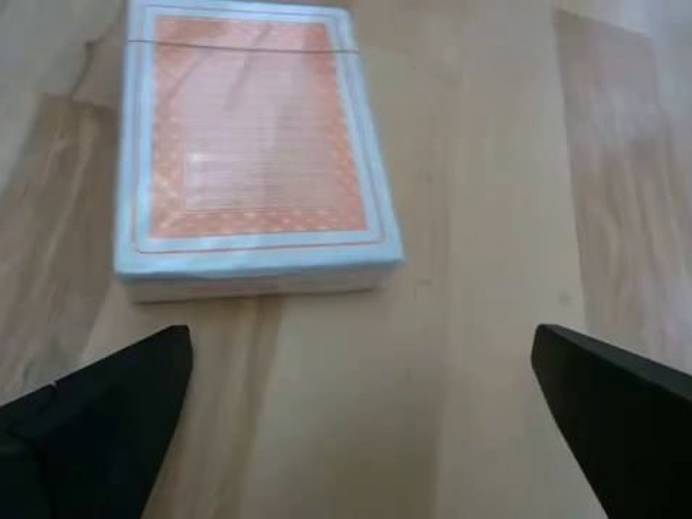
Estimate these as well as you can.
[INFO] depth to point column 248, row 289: 11.2cm.
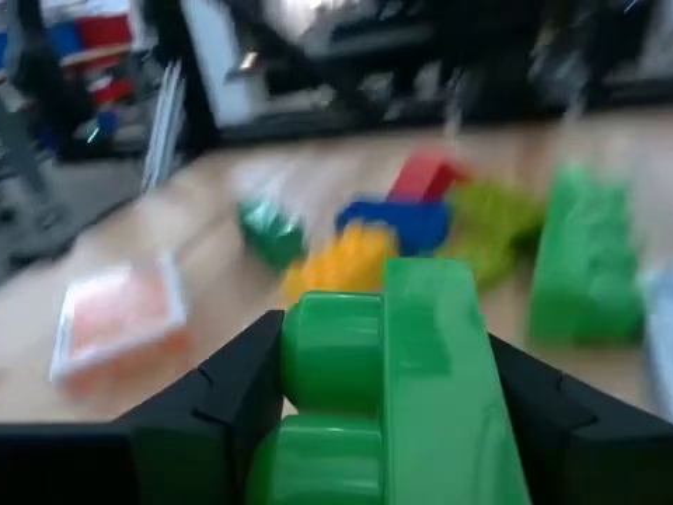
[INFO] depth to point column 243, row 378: 7.2cm.
